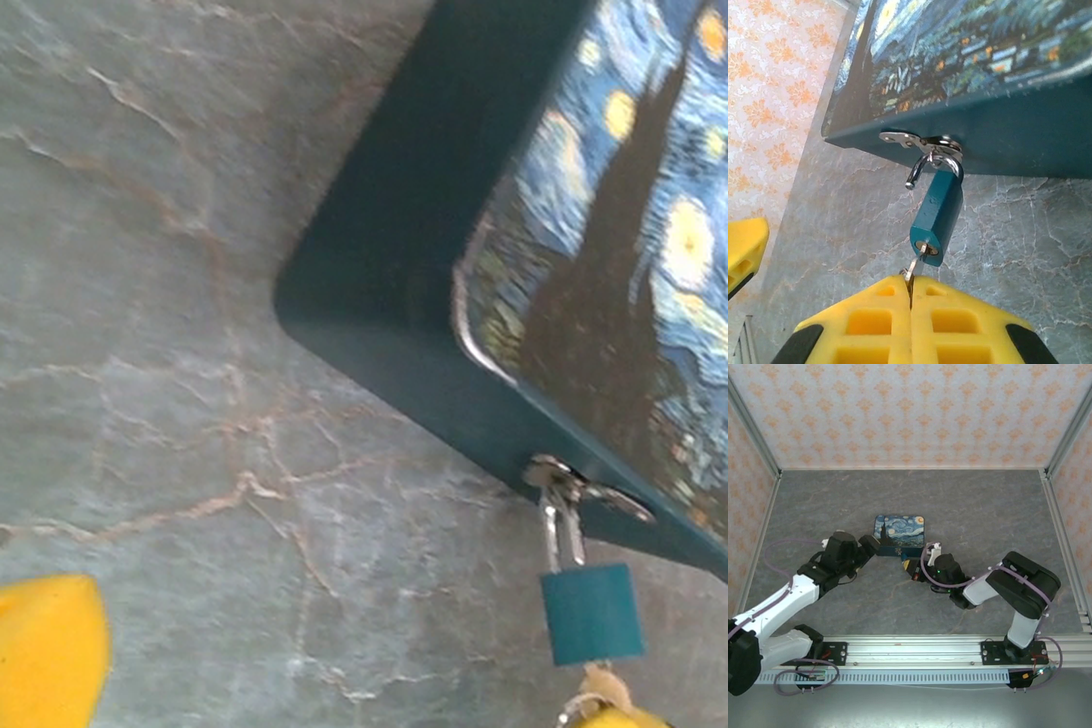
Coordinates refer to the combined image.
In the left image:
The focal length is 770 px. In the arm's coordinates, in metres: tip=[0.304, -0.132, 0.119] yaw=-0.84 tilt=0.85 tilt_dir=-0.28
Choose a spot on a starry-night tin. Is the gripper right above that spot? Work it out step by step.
Starry-night tin: pixel (610, 251)
Going straight down, the gripper lands at: (123, 473)
Error right in the image ≈ 0.080 m
Error up in the image ≈ 0.049 m
Image right, in the arm's axes = (cos(yaw), sin(yaw)) = (cos(-0.84), sin(-0.84)) = (0.667, -0.745)
Image up, in the arm's axes = (-sin(yaw), cos(yaw)) = (0.745, 0.667)
Move = error right · image right + error up · image up = 0.080 · (0.667, -0.745) + 0.049 · (0.745, 0.667) = (0.090, -0.027) m
Target = tip + move = (0.304, -0.132) + (0.090, -0.027) = (0.394, -0.159) m
Distance to move = √(0.090² + (-0.027)²) = 0.094 m
Lined up (within 0.02 m)? 0.094 ≥ 0.02, so no
